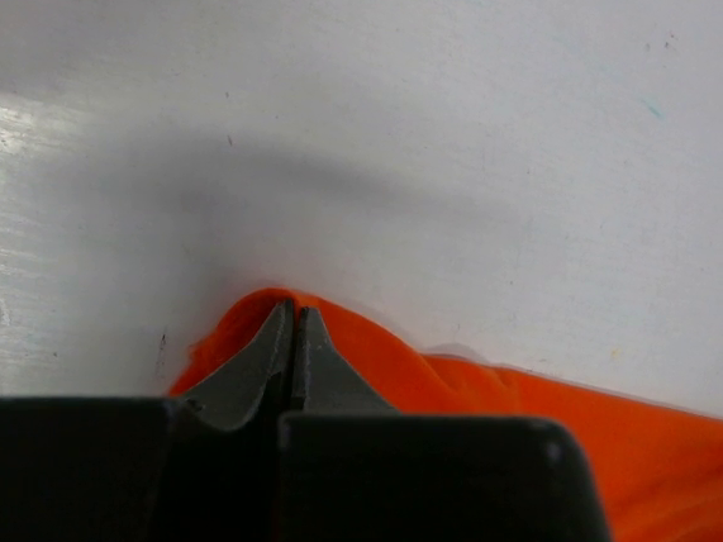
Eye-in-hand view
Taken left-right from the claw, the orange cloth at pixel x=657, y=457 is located 7.8 inches right.
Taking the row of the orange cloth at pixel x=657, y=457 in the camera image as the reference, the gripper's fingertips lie above it.
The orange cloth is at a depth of 11.0 inches.
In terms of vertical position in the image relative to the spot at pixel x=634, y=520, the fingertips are further up.
